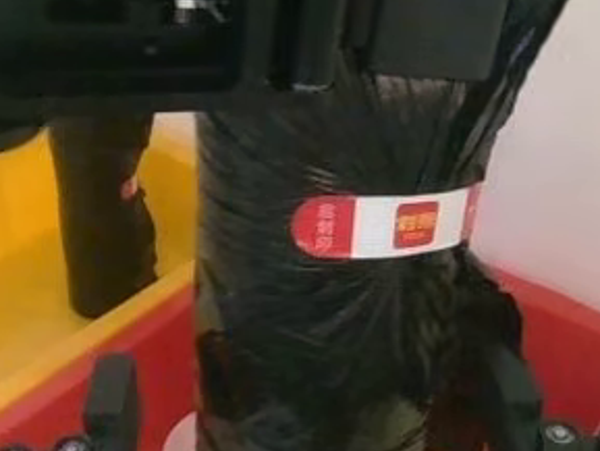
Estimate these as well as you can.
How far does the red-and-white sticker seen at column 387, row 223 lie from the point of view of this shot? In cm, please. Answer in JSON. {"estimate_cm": 12.1}
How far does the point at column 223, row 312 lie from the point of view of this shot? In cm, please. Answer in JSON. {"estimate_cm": 13.7}
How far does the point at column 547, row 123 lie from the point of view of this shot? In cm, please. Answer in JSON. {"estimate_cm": 34.9}
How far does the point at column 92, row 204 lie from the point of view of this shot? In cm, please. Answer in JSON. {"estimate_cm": 39.8}
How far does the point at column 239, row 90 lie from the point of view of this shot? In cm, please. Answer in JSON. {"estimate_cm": 9.6}
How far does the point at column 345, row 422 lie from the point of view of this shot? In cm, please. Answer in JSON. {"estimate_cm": 13.9}
